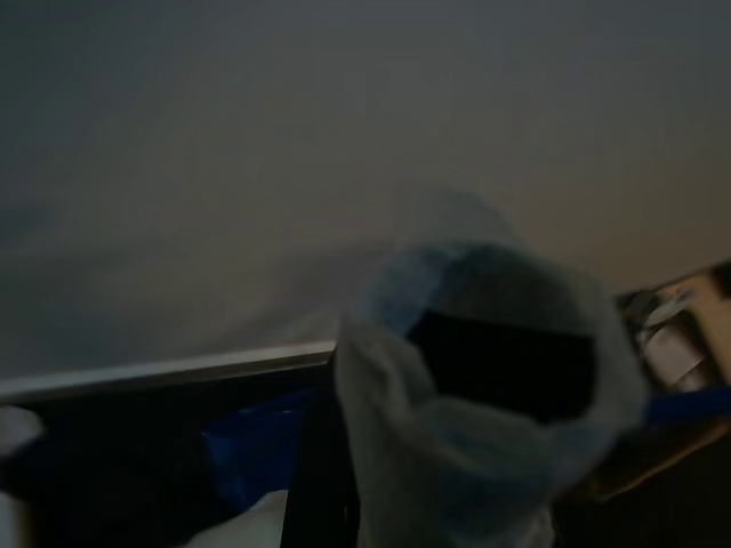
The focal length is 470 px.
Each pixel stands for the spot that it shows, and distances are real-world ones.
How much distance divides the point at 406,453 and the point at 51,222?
0.262 m

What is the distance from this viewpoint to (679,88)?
0.913ft

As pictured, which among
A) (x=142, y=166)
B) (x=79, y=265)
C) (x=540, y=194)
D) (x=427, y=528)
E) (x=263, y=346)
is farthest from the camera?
(x=263, y=346)

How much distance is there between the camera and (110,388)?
21.30 inches

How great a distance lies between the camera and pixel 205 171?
9.58 inches

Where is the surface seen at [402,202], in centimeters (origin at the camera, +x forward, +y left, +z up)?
(33.1, -2.4, 4.9)

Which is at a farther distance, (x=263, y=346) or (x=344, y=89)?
(x=263, y=346)

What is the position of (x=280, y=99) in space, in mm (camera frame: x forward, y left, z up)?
(208, 39, 77)

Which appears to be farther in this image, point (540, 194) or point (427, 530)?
point (540, 194)

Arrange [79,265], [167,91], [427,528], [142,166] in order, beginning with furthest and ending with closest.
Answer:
[79,265] > [142,166] > [167,91] > [427,528]

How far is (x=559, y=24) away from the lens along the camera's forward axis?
20.6 centimetres

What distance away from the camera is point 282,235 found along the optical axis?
33.4cm

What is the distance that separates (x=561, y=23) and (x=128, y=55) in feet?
0.587

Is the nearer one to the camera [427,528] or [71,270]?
[427,528]

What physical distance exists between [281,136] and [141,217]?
10.1 cm

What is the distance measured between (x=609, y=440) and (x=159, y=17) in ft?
0.581

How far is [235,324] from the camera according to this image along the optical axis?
1.639 feet

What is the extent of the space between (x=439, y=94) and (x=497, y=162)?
0.313 feet

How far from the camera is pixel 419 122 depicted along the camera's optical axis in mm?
249

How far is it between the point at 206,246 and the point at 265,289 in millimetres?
110

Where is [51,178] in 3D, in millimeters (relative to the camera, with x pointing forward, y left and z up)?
(219, 149, 44)

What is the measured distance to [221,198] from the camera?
0.270 meters

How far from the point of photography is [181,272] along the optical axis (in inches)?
13.90
